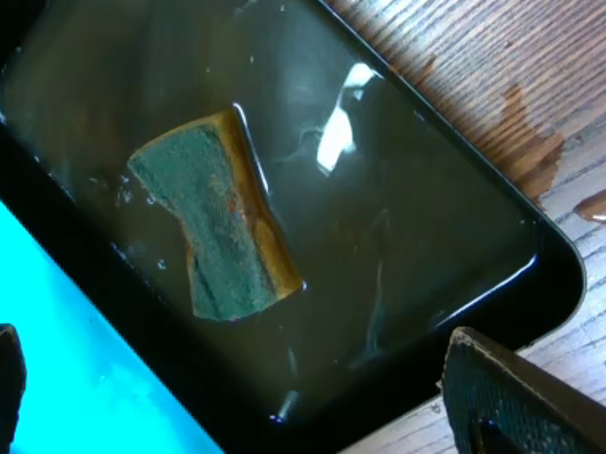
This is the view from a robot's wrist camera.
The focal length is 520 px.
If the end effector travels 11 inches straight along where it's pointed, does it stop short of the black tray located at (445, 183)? no
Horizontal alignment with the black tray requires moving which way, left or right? Right, as far as I can tell.
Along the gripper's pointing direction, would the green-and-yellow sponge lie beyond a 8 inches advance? no
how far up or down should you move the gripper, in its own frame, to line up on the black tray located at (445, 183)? It's 1.1 inches down.
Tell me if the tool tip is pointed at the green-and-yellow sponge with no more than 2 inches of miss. no
